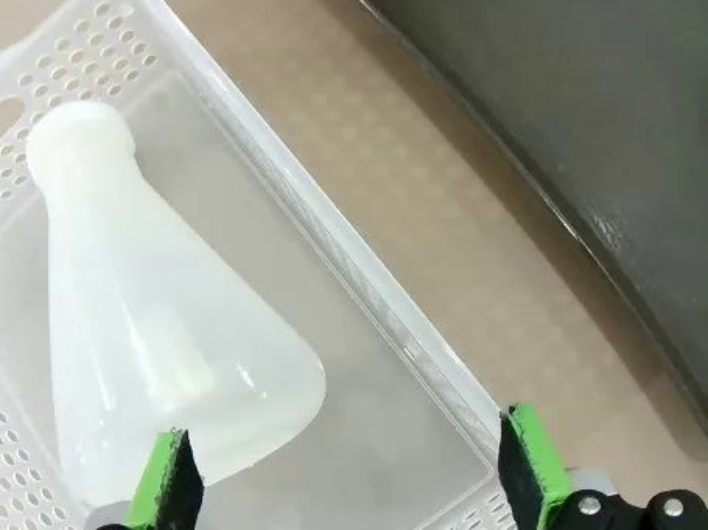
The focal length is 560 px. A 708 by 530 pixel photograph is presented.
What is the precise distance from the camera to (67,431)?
6.54 inches

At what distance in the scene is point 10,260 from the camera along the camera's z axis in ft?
0.876

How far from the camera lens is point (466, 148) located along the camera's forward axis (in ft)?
0.833

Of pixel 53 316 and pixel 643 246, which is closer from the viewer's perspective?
pixel 53 316

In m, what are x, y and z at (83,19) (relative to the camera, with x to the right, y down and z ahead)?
(-0.116, -0.108, 0.210)

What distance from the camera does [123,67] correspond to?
0.250 meters

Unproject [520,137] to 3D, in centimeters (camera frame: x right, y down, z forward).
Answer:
(7.7, -5.9, 24.8)

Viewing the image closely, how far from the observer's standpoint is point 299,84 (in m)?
0.265

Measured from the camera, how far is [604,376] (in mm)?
234

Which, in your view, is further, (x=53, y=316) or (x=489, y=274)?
(x=489, y=274)

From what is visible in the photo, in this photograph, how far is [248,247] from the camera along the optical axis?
0.255 meters

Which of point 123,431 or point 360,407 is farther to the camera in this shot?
point 360,407

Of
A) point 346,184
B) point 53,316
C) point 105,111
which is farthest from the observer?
point 346,184

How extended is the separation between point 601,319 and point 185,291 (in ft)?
0.582

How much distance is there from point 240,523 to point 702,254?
9.93 inches

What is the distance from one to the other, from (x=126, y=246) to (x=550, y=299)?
17.8 cm

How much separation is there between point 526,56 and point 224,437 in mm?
217

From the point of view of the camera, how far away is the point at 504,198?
249 millimetres

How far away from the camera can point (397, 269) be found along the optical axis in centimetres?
24.9

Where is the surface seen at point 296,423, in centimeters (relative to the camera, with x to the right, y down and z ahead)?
(-1.9, 5.3, 18.4)

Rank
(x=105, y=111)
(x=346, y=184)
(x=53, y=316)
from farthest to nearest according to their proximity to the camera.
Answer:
(x=346, y=184), (x=105, y=111), (x=53, y=316)

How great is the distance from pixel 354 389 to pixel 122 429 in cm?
11.0

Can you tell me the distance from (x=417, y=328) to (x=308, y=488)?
0.367 ft
